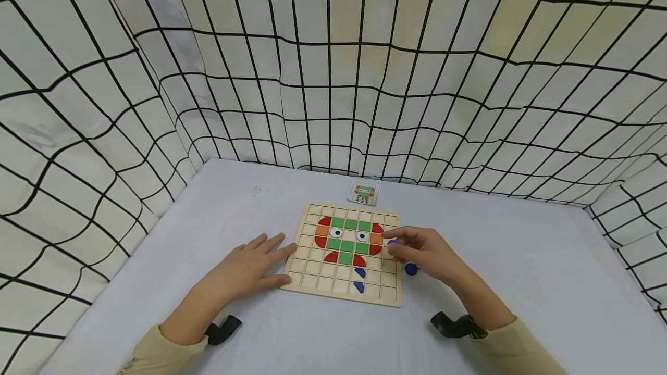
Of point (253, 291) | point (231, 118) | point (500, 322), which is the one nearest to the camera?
point (500, 322)

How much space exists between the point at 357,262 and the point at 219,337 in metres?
0.258

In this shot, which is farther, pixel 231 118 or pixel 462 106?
pixel 231 118

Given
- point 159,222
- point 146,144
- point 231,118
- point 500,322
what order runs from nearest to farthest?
point 500,322 → point 146,144 → point 159,222 → point 231,118

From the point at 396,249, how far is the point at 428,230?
6.6 cm

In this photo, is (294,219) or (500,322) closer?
(500,322)

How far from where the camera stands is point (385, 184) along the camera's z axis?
66.9cm

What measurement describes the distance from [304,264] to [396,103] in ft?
1.280

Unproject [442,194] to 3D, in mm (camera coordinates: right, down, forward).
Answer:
(252, 22, 657)

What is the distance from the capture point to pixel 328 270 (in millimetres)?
486

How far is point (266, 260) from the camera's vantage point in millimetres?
426

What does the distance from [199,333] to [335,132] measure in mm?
476

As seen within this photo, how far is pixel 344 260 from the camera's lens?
19.70 inches

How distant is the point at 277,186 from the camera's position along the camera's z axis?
632mm

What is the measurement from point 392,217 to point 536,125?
1.166 feet

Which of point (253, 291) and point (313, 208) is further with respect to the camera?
point (313, 208)

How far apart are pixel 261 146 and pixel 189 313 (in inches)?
16.97

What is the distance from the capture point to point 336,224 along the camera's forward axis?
0.558 meters

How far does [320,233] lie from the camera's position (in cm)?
53.8

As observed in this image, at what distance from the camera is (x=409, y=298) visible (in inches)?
18.16

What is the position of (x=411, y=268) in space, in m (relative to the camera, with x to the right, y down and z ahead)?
(0.129, 0.177, 0.492)

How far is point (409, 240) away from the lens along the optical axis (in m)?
0.450

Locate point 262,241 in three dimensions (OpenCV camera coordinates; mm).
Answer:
(-161, 117, 497)
